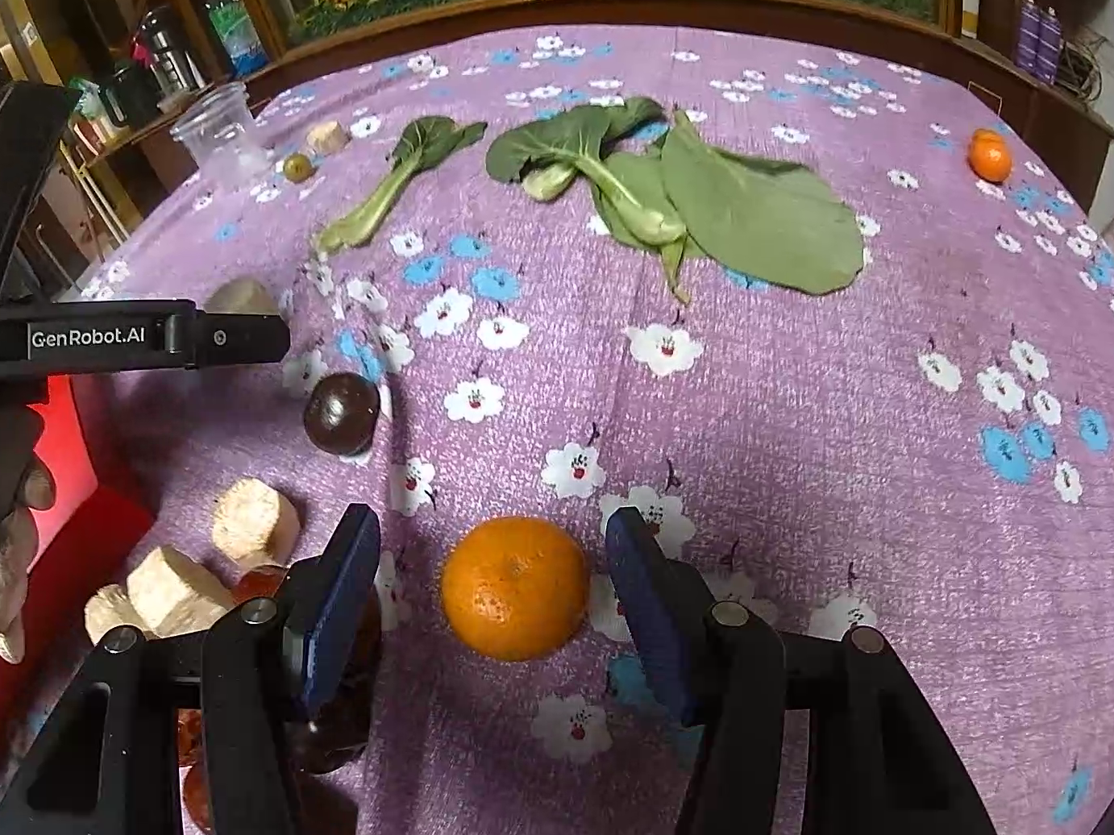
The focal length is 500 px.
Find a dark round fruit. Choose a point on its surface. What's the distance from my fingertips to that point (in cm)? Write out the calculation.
Where the fingertips would meet: at (493, 522), depth ≈ 12.9 cm
Dark round fruit: at (341, 413), depth ≈ 15.9 cm
Ahead = object depth - fingertip depth = 15.9 - 12.9 = 3.0 cm
Right of the fingertips ≈ -5.0 cm
Down from the fingertips ≈ -2.8 cm
Straight-line distance = sqrt(ahead^2 + right^2 + down^2) = sqrt(3.0^2 + (-5.0)^2 + (-2.8)^2) = 6.5 cm
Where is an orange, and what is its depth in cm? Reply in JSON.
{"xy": [516, 588], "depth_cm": 10.1}
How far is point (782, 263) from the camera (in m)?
0.18
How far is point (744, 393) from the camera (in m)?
0.15
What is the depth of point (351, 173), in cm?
31.4
